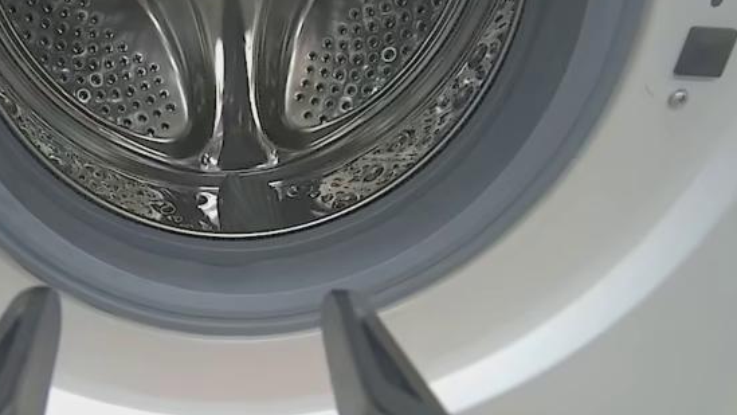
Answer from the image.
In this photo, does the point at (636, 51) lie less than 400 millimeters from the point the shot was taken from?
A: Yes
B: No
A
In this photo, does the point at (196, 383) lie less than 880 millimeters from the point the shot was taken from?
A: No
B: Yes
B
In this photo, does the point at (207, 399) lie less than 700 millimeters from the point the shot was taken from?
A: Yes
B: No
A
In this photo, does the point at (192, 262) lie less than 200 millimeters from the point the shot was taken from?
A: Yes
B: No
B
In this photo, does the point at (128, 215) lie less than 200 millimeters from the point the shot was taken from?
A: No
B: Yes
A
